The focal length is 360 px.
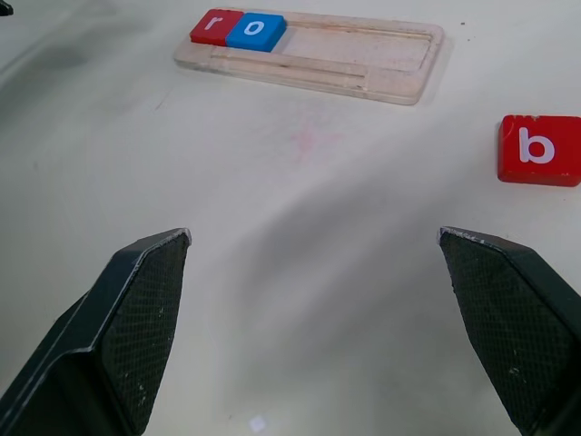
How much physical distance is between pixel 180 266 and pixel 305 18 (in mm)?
200

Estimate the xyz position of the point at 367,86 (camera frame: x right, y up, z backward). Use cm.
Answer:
(4.2, 6.8, -18.6)

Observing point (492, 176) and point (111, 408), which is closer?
point (111, 408)

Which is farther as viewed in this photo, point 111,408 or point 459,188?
point 459,188

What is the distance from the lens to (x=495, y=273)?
3.00 inches

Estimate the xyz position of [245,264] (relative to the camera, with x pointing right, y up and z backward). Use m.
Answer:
(-0.018, -0.021, -0.157)

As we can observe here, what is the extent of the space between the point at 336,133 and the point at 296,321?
0.305ft

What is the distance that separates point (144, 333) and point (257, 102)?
0.161 metres

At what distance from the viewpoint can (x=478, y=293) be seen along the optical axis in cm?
8.2

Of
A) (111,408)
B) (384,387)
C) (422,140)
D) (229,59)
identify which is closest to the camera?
(111,408)

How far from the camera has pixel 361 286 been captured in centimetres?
13.7

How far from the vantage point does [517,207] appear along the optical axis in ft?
0.448

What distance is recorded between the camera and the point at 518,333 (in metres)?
0.068

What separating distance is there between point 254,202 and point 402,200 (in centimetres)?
6.7

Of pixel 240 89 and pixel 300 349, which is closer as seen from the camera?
pixel 300 349

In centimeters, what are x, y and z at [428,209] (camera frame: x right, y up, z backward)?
(5.8, 0.3, -14.5)

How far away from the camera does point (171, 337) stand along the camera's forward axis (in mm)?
84

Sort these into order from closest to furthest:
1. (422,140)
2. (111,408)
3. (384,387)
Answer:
(111,408), (384,387), (422,140)

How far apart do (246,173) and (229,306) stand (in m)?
0.068

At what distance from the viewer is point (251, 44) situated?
0.735 feet

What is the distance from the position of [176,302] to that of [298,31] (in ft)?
0.660

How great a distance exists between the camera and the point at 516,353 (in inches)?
2.71

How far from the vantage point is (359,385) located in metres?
0.120
